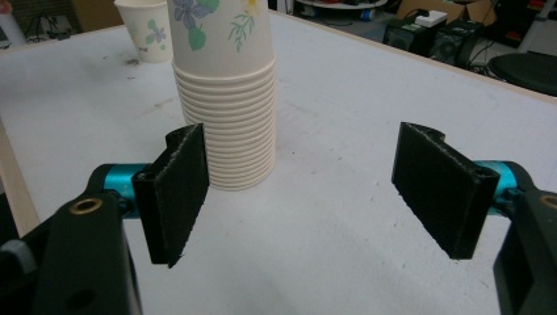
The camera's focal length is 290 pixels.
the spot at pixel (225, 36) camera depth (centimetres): 16.2
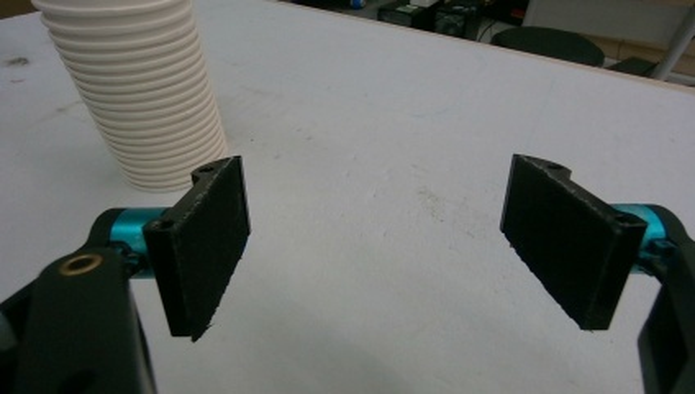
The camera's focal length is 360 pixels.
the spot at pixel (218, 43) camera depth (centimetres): 42.7
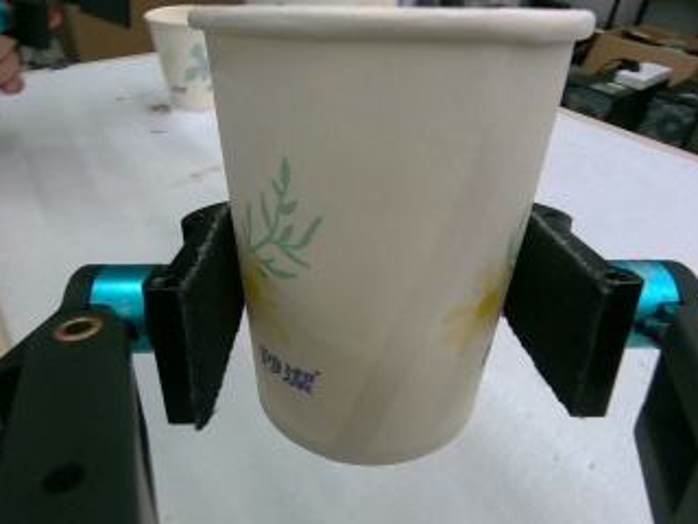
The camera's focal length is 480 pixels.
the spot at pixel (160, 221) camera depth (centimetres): 30.1
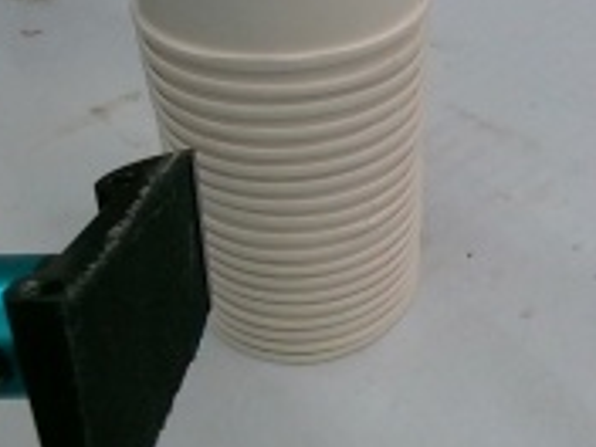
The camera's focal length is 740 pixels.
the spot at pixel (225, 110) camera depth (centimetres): 16.7
